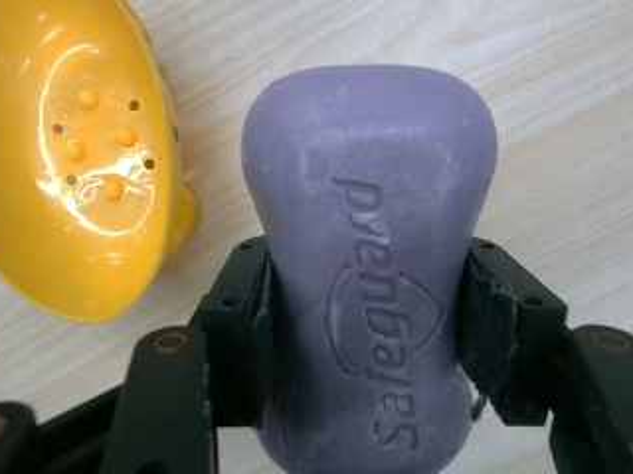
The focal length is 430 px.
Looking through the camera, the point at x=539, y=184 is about 19.4 cm away.
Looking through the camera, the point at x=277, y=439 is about 8.2 cm away.
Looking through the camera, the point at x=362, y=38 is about 19.2 cm away.
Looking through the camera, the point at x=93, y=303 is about 14.4 cm away.
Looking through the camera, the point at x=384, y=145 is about 6.4 cm away.
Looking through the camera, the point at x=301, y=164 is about 6.5 cm away.
